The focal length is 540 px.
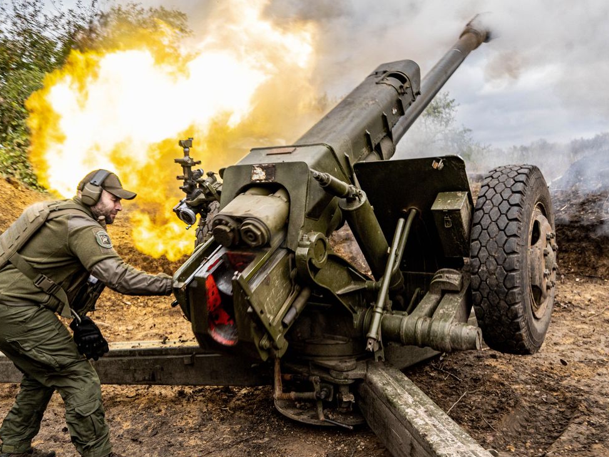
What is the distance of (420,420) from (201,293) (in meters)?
1.29

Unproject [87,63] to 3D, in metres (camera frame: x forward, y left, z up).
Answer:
(6.56, 2.66, 2.02)

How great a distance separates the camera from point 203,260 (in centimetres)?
306

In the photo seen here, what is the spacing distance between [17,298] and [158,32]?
5165 millimetres

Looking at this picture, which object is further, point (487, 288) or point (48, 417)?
point (48, 417)

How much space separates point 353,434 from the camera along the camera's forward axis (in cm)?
351

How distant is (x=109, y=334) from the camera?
19.0 ft

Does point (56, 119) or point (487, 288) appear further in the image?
point (56, 119)

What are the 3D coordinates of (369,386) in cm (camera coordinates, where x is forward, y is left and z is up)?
(332, -40, -97)

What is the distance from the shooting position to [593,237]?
6780mm

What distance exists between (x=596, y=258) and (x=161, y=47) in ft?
20.3

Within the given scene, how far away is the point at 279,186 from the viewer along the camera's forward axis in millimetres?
3300

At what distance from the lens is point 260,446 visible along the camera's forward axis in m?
3.41

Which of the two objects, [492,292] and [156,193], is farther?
[156,193]

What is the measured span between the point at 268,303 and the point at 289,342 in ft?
2.50

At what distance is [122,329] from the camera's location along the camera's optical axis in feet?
19.7

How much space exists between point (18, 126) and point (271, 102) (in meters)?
4.20

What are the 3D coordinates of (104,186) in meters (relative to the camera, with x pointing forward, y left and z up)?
(3.30, 1.23, 0.26)

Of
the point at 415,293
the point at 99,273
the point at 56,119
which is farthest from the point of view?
the point at 56,119

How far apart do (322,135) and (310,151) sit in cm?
43

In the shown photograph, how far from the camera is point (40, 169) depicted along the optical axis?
6.99 meters

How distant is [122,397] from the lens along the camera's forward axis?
169 inches

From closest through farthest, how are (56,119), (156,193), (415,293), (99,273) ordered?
(99,273) < (415,293) < (56,119) < (156,193)
